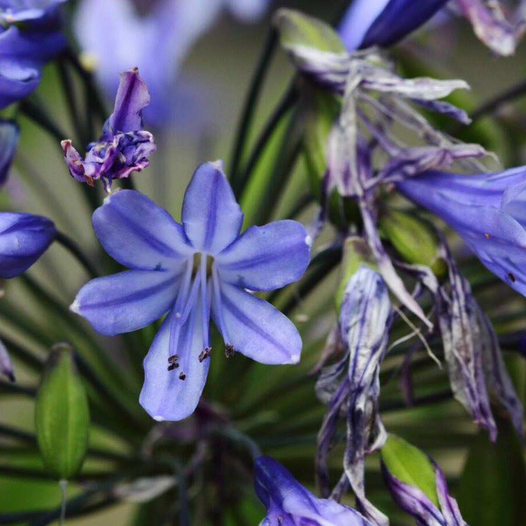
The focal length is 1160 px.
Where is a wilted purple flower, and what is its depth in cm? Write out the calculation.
Location: (356, 386)
Endpoints: (357, 508), (365, 264)
Size in pixels = √((365 - 357)² + (508 - 264)²) = 244 px
Real size ≈ 4.2 cm
Depth = focal length · real size / size in pixels = 1160 · 4.2 / 244 = 20.0 cm
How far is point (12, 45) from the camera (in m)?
0.21
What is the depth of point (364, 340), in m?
0.20
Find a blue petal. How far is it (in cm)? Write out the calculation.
Location: (168, 379)
Endpoints: (161, 419), (198, 298)
Size in pixels = √((198 - 161)² + (419 - 298)²) = 127 px
Real size ≈ 2.1 cm
Depth = focal length · real size / size in pixels = 1160 · 2.1 / 127 = 19.2 cm
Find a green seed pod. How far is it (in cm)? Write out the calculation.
Location: (61, 414)
Endpoints: (61, 342), (63, 479)
Size in pixels = √((63 - 61)² + (479 - 342)²) = 137 px
Real size ≈ 2.5 cm
Depth = focal length · real size / size in pixels = 1160 · 2.5 / 137 = 21.2 cm
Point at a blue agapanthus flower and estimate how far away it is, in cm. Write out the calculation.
Location: (193, 285)
Endpoints: (175, 419), (212, 163)
Size in pixels = √((212 - 175)² + (419 - 163)²) = 259 px
Real size ≈ 4.3 cm
Depth = focal length · real size / size in pixels = 1160 · 4.3 / 259 = 19.3 cm
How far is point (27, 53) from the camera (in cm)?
21.2
